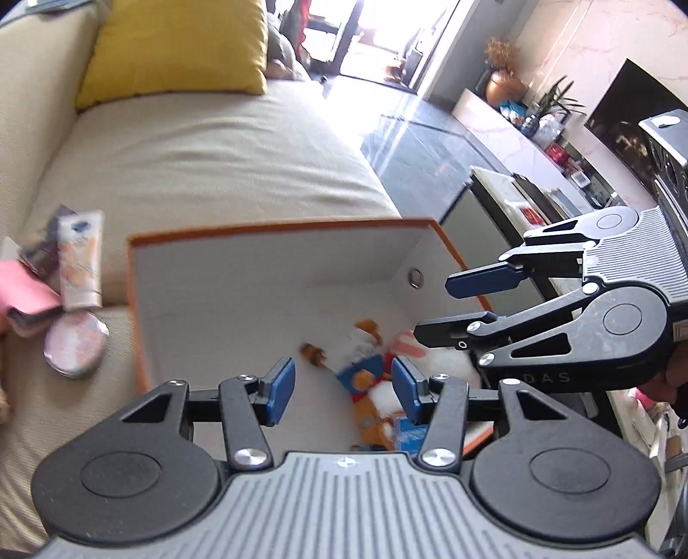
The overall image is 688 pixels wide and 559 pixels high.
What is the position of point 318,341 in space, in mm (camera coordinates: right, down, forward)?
(-25, 48, 299)

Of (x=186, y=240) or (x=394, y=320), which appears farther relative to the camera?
(x=394, y=320)

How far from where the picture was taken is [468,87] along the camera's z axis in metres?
2.133

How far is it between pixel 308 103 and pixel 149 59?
0.371 metres

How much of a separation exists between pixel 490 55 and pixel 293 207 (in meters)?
2.437

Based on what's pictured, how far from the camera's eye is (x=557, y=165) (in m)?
1.681

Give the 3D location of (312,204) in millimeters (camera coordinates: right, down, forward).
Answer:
(-44, -116, 419)

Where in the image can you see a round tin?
(75, 344)

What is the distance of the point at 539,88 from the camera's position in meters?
1.693

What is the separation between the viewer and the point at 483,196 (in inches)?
29.47

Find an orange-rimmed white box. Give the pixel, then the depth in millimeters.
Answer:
(275, 228), 245 millimeters

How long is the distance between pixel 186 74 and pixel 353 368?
0.635 meters

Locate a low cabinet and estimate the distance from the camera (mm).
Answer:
(495, 207), 724 mm

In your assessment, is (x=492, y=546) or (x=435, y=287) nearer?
(x=492, y=546)

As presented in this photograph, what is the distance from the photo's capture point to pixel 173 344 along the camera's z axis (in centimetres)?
24.7

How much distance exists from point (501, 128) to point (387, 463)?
2511 mm

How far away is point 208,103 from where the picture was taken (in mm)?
499

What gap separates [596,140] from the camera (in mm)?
1448

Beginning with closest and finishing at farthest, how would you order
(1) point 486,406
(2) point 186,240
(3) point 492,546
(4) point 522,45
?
(3) point 492,546
(1) point 486,406
(2) point 186,240
(4) point 522,45

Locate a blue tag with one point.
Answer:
(409, 432)

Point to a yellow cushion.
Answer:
[172,47]

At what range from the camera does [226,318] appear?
27.9 cm

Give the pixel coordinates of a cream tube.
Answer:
(80, 258)
